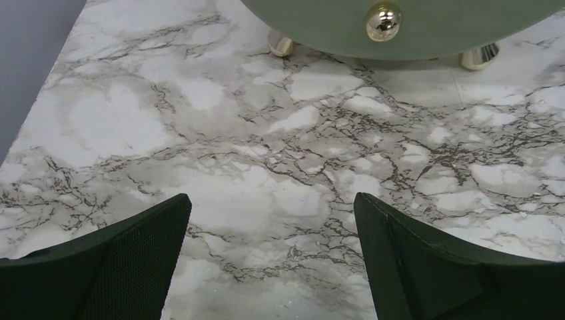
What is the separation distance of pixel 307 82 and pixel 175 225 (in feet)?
0.521

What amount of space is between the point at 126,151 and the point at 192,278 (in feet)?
0.384

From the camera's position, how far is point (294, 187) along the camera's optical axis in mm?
200

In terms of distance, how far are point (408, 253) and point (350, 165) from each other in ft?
0.378

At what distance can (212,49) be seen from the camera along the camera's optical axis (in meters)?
0.267

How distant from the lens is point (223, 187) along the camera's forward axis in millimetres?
206

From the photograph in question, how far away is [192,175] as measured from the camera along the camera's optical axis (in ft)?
0.699

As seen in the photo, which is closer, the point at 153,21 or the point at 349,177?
the point at 349,177

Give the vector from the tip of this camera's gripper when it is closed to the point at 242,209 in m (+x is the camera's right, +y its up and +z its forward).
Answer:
(-0.022, -0.013, 0.048)

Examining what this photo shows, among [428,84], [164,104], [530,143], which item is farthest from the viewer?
[164,104]

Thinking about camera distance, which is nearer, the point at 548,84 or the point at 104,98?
the point at 548,84

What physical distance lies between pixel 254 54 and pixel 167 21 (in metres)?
0.109

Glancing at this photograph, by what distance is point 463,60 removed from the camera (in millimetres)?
219

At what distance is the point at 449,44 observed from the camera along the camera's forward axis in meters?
0.191

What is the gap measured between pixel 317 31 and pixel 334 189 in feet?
0.363

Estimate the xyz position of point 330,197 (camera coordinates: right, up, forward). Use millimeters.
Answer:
(30, -22, 194)

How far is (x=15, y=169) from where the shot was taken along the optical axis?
9.20 inches

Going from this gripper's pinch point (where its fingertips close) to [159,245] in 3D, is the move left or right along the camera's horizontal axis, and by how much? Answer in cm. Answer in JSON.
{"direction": "left", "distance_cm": 4.2}

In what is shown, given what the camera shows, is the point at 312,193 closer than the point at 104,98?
Yes

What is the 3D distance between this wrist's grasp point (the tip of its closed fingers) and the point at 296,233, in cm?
4.8

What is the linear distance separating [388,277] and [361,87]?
6.38 inches

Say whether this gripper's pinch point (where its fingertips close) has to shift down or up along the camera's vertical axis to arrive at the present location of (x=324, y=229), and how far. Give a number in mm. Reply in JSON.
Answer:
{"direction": "down", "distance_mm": 23}

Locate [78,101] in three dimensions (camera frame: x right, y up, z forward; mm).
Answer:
(-187, 57, 259)

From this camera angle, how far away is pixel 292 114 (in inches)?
8.91

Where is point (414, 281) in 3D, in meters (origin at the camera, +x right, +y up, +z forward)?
(0.039, -0.036, 0.087)

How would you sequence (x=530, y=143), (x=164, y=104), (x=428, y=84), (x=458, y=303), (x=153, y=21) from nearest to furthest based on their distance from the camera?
(x=458, y=303)
(x=530, y=143)
(x=428, y=84)
(x=164, y=104)
(x=153, y=21)

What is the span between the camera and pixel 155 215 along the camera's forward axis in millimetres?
109
